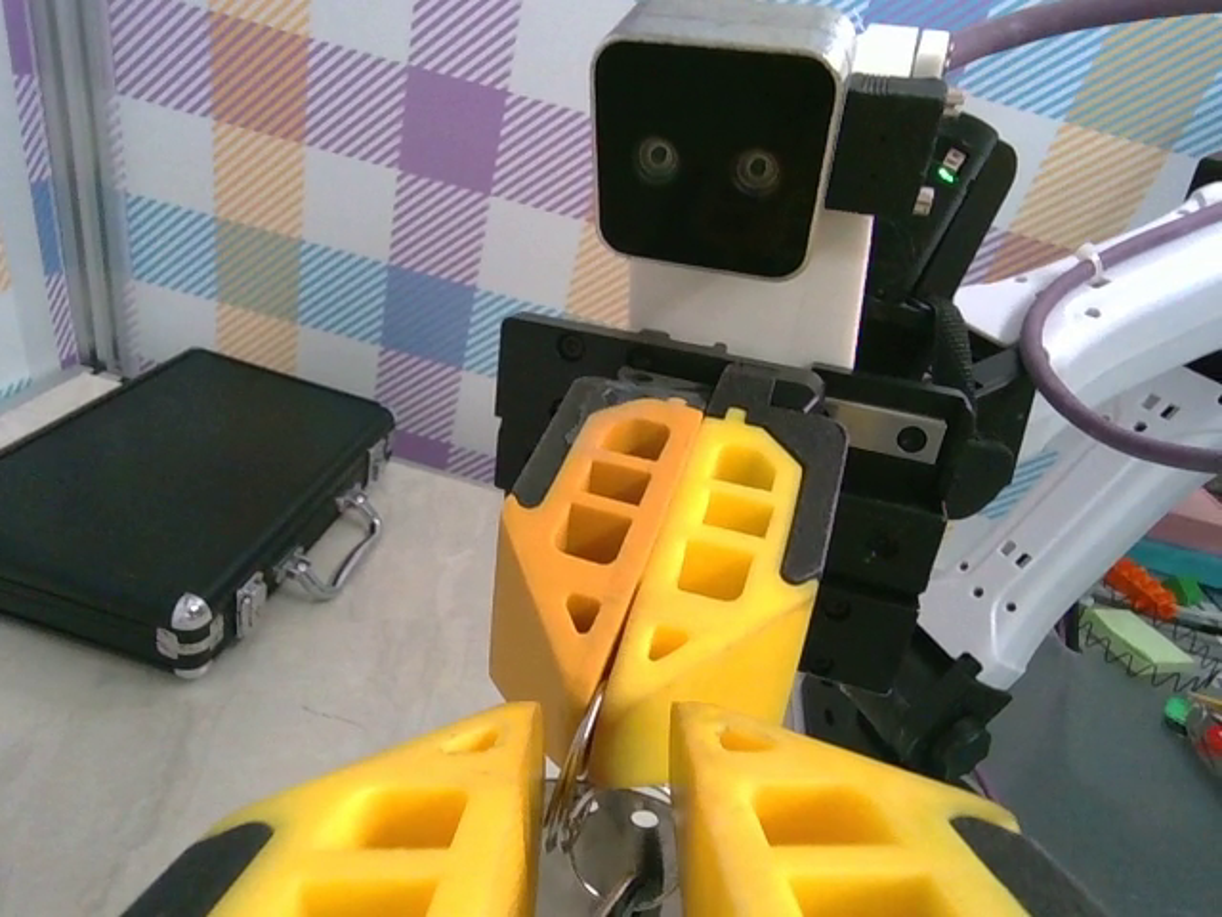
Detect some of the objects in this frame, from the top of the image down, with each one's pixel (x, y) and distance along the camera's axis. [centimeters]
- black briefcase: [155, 522], 48.9 cm
- orange plastic object: [569, 566], 11.0 cm

